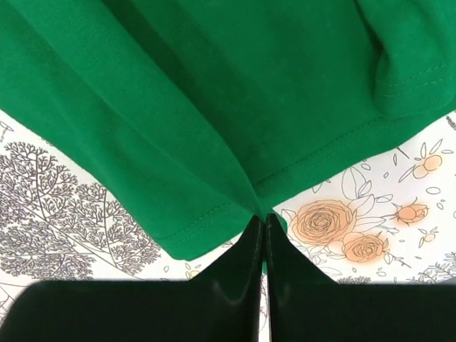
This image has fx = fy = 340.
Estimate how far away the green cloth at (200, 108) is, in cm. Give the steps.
True size ≈ 20.2 cm
Edges: (2, 108), (454, 108)
Size in the image = 454 - 2 = 452 px
Distance from the camera = focal length × true size / size in the image = 340 × 20.2 / 452 = 15.2 cm
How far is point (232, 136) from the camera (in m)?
0.162
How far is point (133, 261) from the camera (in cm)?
21.9
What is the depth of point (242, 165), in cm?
17.1
